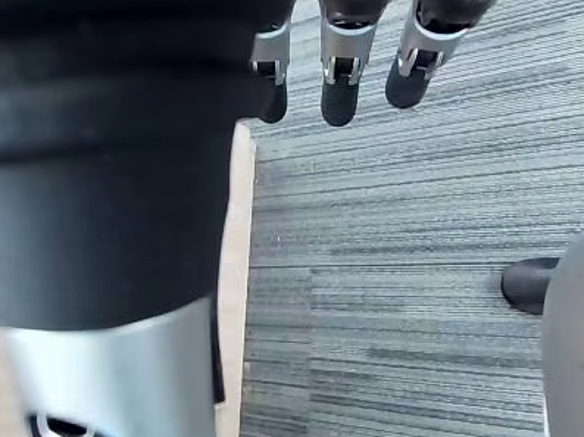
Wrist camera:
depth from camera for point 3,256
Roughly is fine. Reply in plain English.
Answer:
From the lens, point 3,256 is about 0.05 m away.
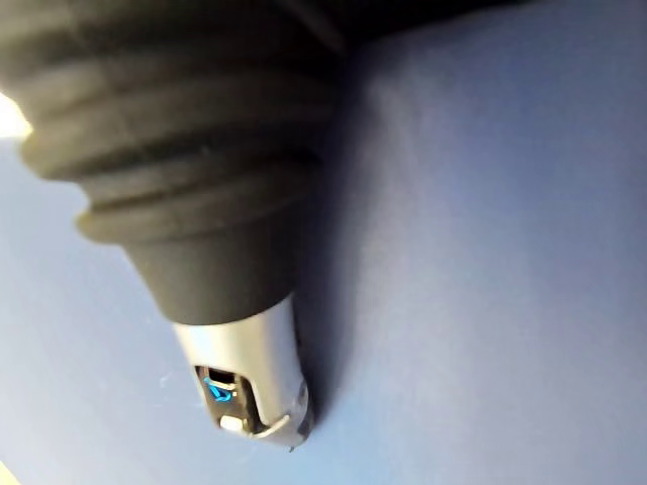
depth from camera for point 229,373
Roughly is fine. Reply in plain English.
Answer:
From the lens, point 229,373 is about 0.10 m away.
